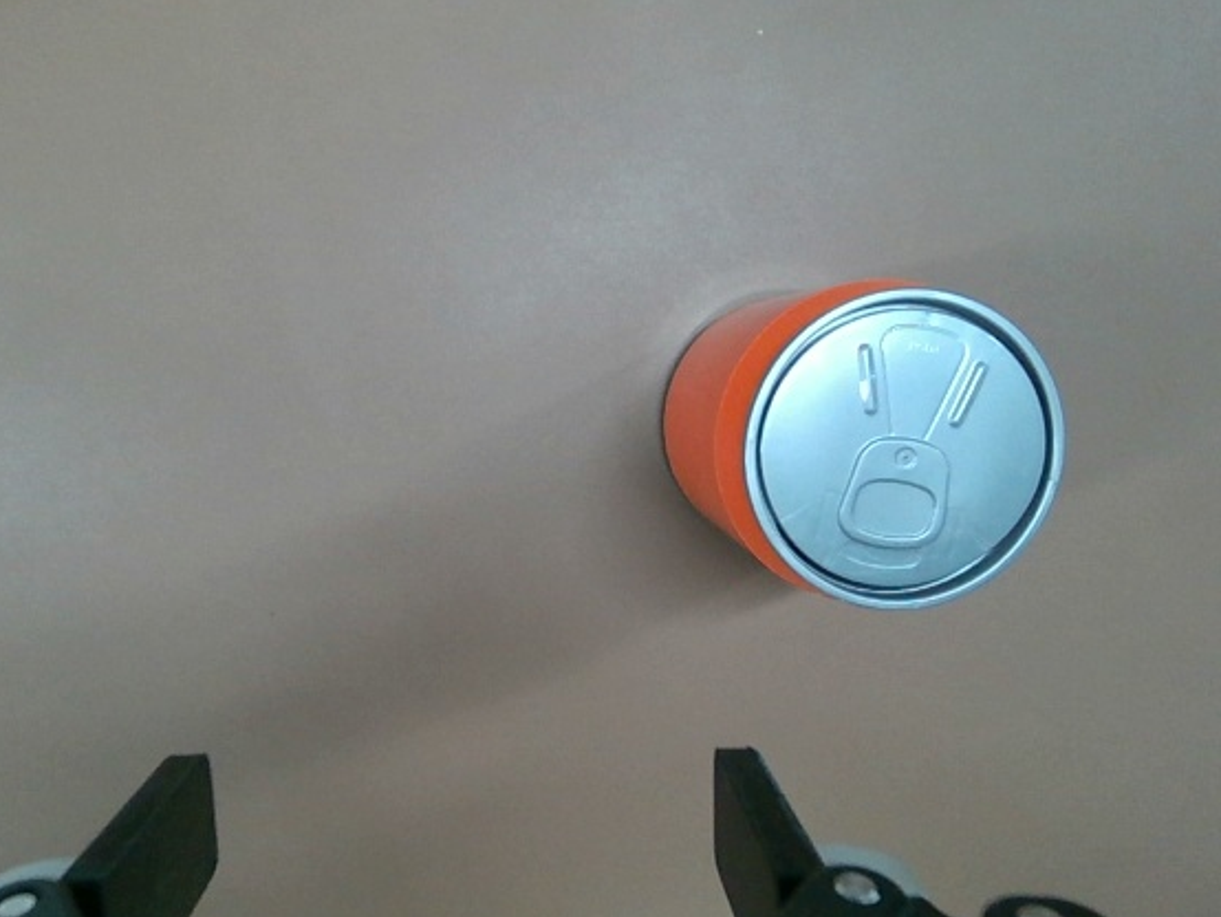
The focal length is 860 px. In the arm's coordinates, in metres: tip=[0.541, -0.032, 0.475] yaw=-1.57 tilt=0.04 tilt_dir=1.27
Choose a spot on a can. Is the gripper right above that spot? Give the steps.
Can: at (865, 428)
Where the gripper would land: (523, 466)
Gap right in the image ≈ 0.179 m
Gap up in the image ≈ 0.041 m
Image right, in the arm's axes = (cos(yaw), sin(yaw)) = (cos(-1.57), sin(-1.57)) = (0.001, -1.000)
Image up, in the arm's axes = (-sin(yaw), cos(yaw)) = (1.000, 0.001)
Move = gap right × image right + gap up × image up = 0.179 × (0.001, -1.000) + 0.041 × (1.000, 0.001) = (0.041, -0.179) m
New position = tip + move = (0.541, -0.032) + (0.041, -0.179) = (0.582, -0.211) m
Length of the move = √(0.041² + (-0.179)²) = 0.184 m
Lined up (within 0.02 m)? 0.184 ≥ 0.02, so no
